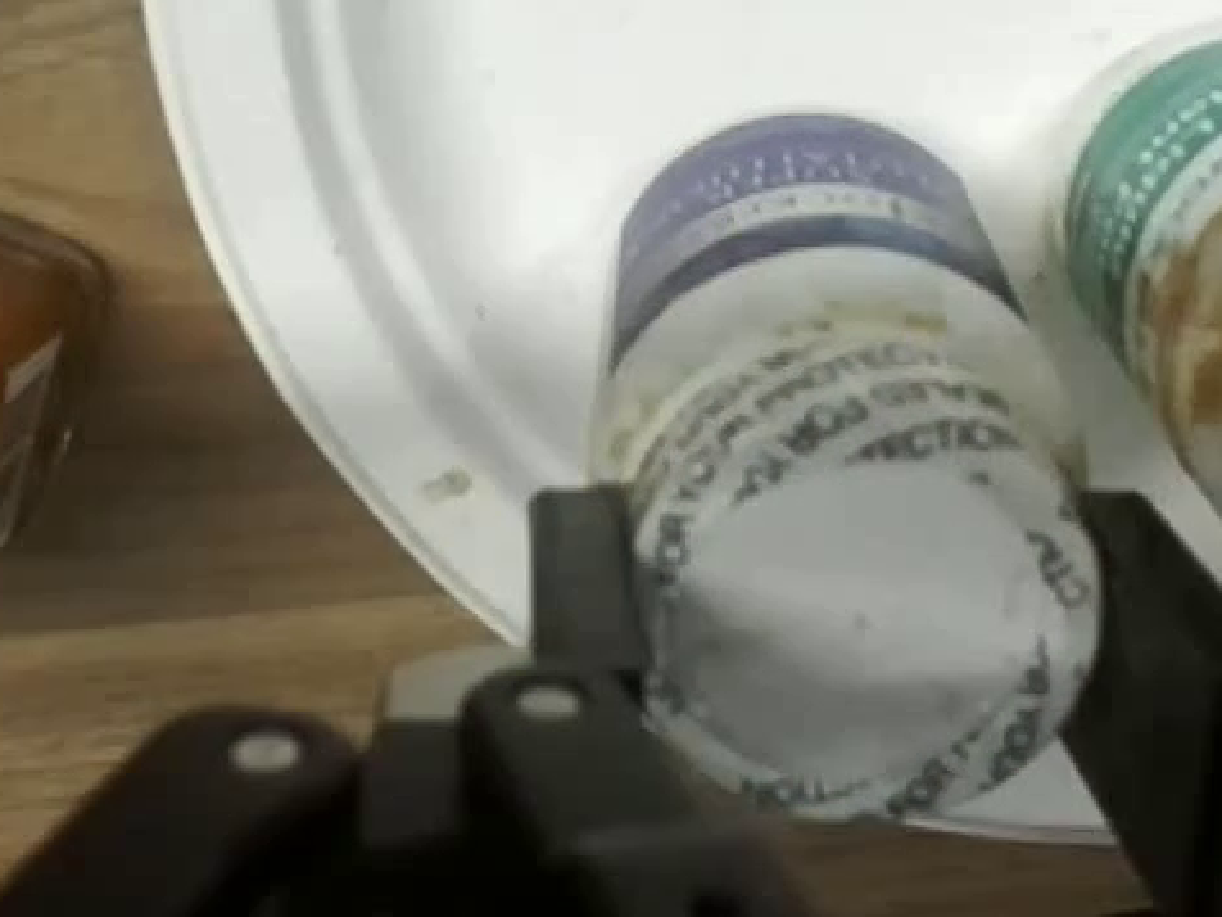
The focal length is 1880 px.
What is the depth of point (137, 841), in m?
0.109
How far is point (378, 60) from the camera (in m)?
0.232
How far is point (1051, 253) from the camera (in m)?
0.230
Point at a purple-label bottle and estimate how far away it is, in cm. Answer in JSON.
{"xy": [843, 409], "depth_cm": 15.3}
